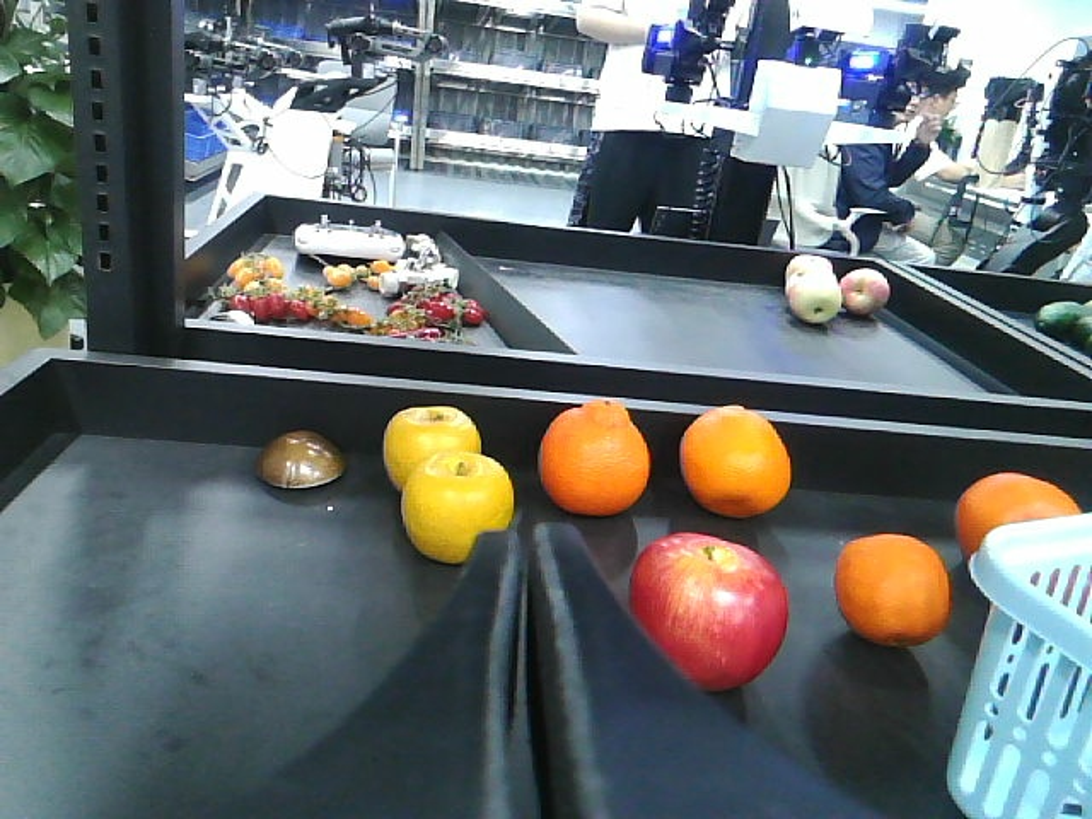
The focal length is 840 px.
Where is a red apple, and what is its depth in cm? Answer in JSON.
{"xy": [865, 290], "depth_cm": 143.7}
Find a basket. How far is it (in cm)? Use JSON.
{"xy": [1021, 749], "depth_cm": 41.8}
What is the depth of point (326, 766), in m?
0.064
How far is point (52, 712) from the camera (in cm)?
43.6
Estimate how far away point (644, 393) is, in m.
0.889
